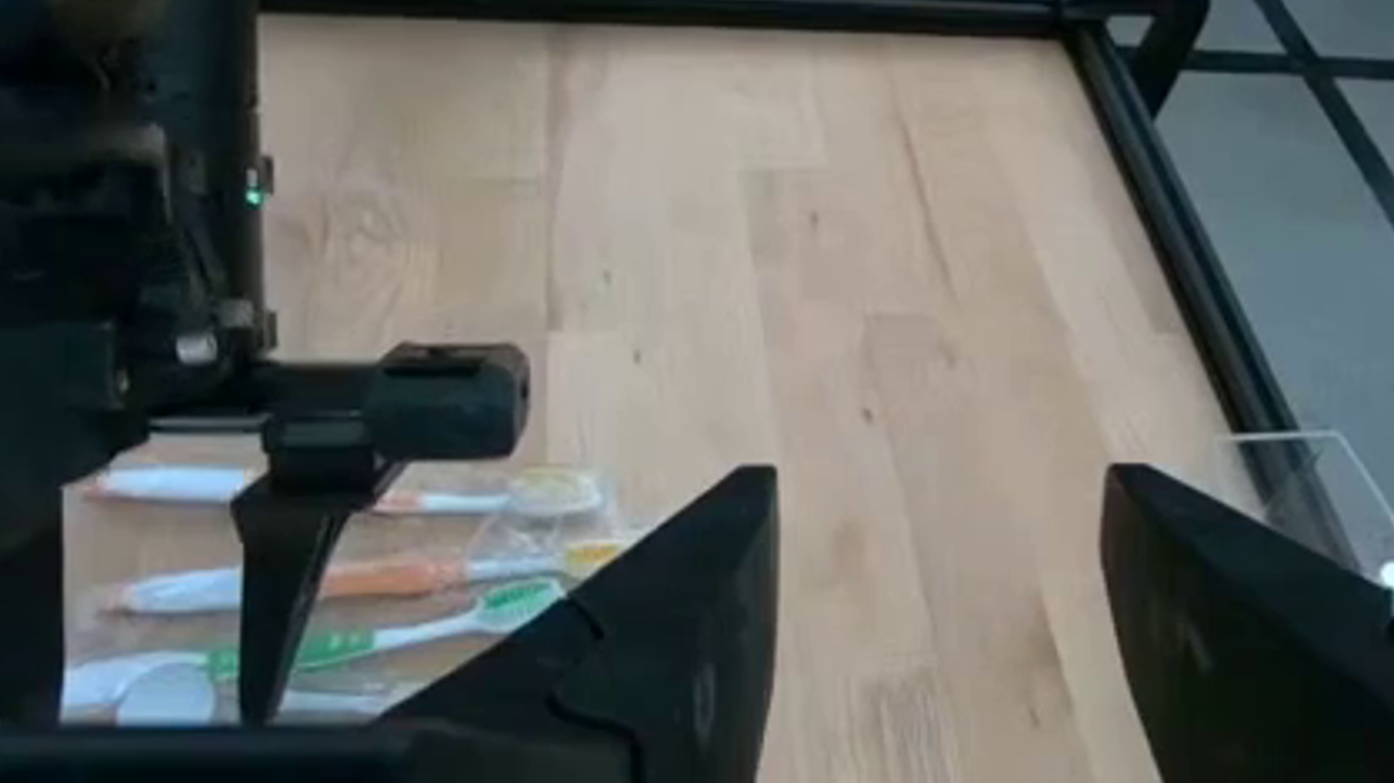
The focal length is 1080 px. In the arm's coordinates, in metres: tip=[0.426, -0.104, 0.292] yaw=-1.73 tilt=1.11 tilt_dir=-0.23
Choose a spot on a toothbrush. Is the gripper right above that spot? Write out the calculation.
Toothbrush: pixel (181, 594)
Going straight down, the gripper lands: below the picture
Offset right in the picture ≈ -0.195 m
Offset up in the picture ≈ 0.118 m
Picture right, in the arm's axes = (cos(yaw), sin(yaw)) = (cos(-1.73), sin(-1.73)) = (-0.159, -0.987)
Picture up, in the arm's axes = (-sin(yaw), cos(yaw)) = (0.987, -0.159)
Move = offset right × picture right + offset up × picture up = -0.195 × (-0.159, -0.987) + 0.118 × (0.987, -0.159) = (0.147, 0.174) m
New position = tip + move = (0.426, -0.104) + (0.147, 0.174) = (0.573, 0.070) m
Length of the move = √(0.147² + 0.174²) = 0.228 m
Lined up (within 0.02 m)? 0.228 ≥ 0.02, so no
